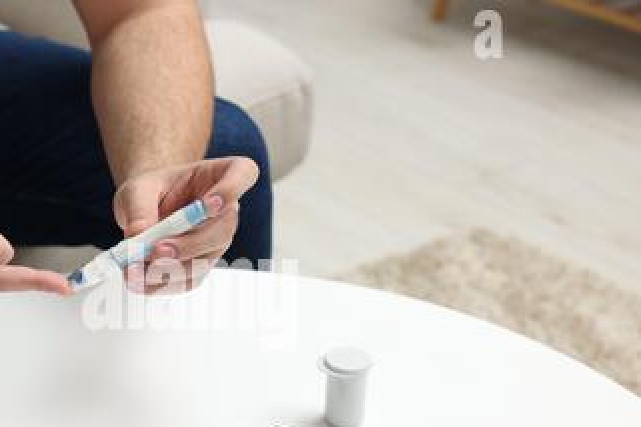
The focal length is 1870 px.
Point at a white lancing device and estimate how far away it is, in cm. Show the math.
Position in the image: (137, 247)
Edges: (71, 283), (205, 207)
Size in the image = √((205 - 71)² + (283 - 207)²) = 154 px
Actual size ≈ 9.9 cm
Distance = focal length · actual size / size in the image = 1870 · 9.9 / 154 = 120.2 cm
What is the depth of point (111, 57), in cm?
149.1
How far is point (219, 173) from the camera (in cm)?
124.8
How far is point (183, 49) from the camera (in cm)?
148.5
